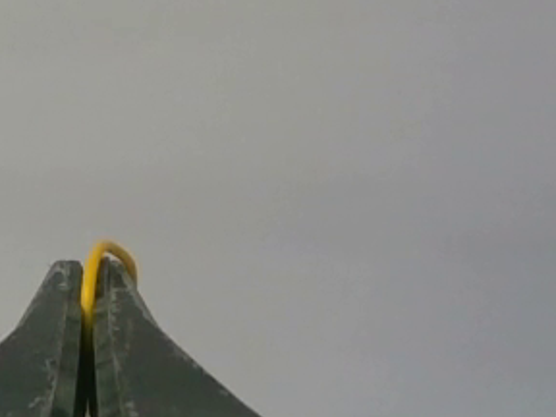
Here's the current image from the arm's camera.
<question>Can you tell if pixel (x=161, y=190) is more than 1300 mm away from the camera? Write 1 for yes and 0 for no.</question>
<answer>0</answer>
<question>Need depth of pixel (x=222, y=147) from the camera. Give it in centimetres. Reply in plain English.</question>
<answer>The distance from the camera to pixel (x=222, y=147) is 58.4 cm.</answer>
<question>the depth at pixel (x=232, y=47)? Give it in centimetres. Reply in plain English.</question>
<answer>Seen from the camera, pixel (x=232, y=47) lies at a depth of 53.6 cm.</answer>
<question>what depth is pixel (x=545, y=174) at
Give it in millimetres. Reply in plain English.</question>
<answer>In camera coordinates, pixel (x=545, y=174) has a depth of 525 mm.</answer>
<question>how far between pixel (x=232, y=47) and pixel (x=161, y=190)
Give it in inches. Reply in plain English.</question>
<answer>The vector from pixel (x=232, y=47) to pixel (x=161, y=190) has a length of 5.5 in.</answer>
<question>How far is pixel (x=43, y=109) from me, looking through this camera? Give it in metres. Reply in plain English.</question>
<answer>Relative to the camera, pixel (x=43, y=109) sits at a depth of 0.615 m.</answer>
